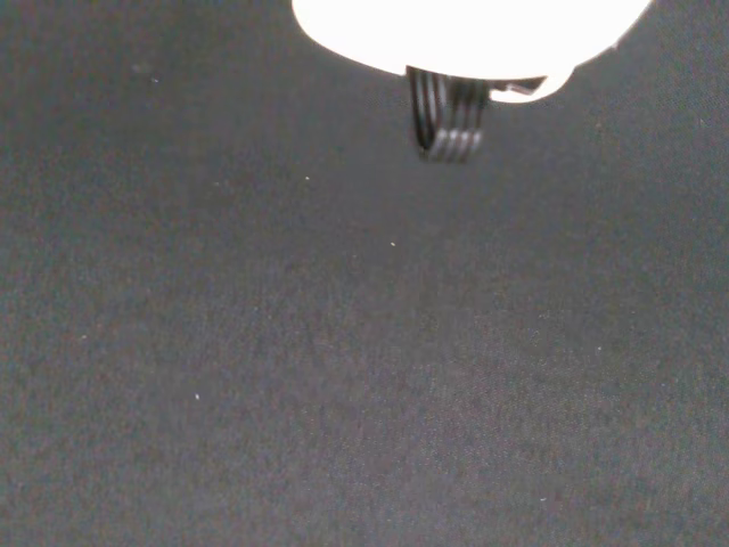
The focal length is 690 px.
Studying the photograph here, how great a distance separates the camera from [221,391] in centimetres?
23.9

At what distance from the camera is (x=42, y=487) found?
0.245 m

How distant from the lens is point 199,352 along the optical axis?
0.237 meters

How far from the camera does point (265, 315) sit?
23.5cm

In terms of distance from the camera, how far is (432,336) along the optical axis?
0.233 meters

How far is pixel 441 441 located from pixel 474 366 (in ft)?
0.093

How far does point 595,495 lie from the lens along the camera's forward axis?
23.6 centimetres

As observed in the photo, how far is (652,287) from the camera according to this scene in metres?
0.229

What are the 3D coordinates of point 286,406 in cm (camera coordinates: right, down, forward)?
(-2.8, 4.5, 23.8)

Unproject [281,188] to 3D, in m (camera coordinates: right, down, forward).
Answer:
(-0.029, -0.029, 0.231)

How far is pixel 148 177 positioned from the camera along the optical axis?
0.232 m

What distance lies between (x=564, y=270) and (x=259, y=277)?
0.333ft

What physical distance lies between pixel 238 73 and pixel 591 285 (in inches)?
5.31

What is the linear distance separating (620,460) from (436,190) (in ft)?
0.358

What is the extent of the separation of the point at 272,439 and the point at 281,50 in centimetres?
13.0

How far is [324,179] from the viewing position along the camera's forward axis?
23.0 centimetres

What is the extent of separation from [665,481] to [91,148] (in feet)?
0.724

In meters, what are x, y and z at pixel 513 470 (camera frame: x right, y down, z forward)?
(0.049, 0.066, 0.237)
